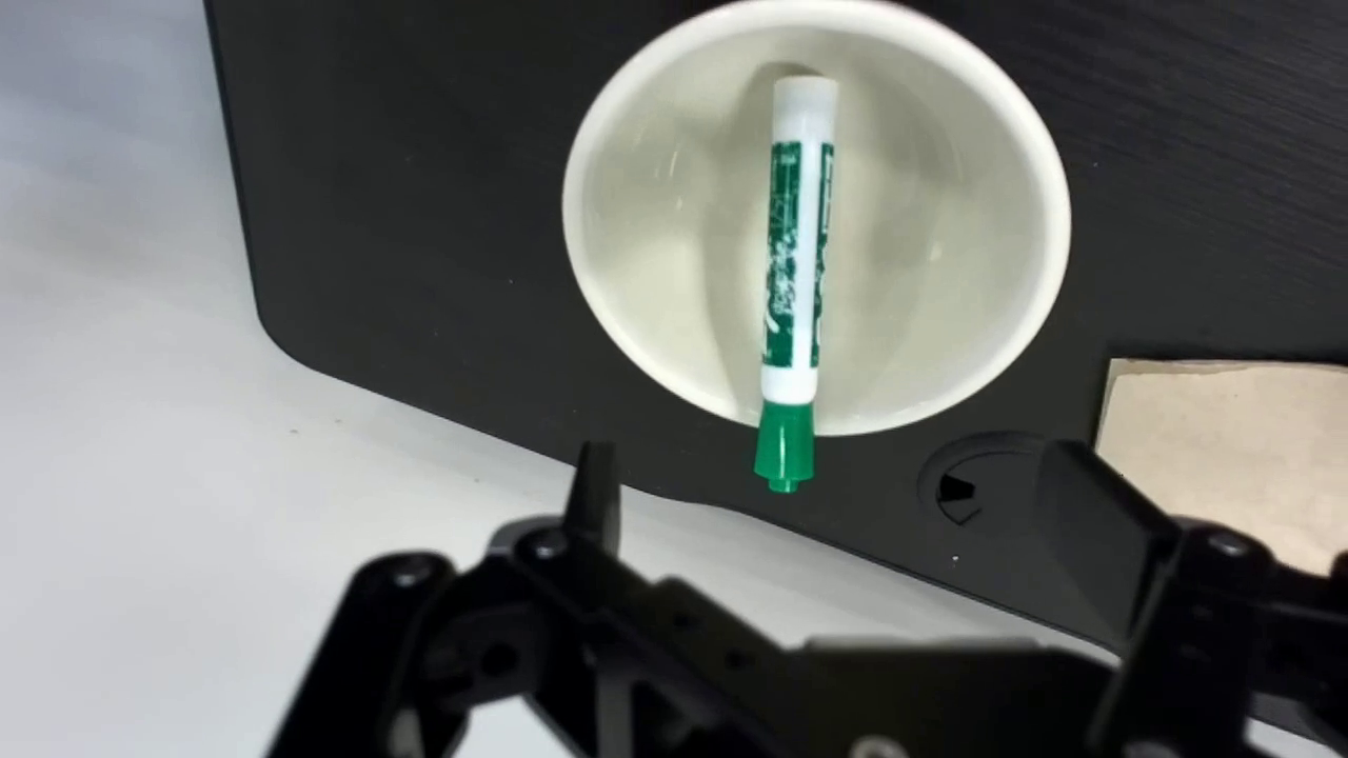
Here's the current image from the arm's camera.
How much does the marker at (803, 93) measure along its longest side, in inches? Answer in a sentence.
At its longest, the marker at (803, 93) measures roughly 4.6in.
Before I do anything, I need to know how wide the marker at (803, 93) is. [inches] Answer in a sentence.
Side to side, the width of the marker at (803, 93) is about 0.6in.
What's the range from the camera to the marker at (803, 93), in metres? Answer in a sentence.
The marker at (803, 93) has a depth from the camera of 0.198m.
